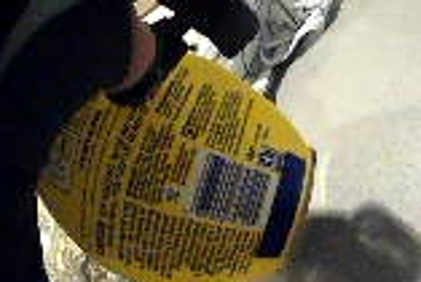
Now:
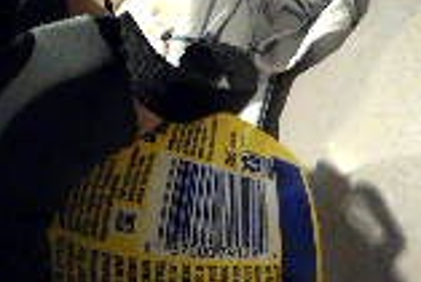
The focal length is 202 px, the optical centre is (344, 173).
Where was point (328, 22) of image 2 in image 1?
[310, 25]
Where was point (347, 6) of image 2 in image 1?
[322, 14]
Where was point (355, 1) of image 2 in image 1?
[328, 12]
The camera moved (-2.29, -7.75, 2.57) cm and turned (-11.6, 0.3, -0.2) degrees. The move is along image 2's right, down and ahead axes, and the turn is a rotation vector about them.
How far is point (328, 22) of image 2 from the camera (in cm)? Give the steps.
In image 1: (310, 25)
Lens distortion: too large to triangulate
Depth by eye ≈ 11.6 cm
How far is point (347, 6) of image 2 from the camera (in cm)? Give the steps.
In image 1: (322, 14)
Lens distortion: too large to triangulate
Depth by eye ≈ 11.3 cm
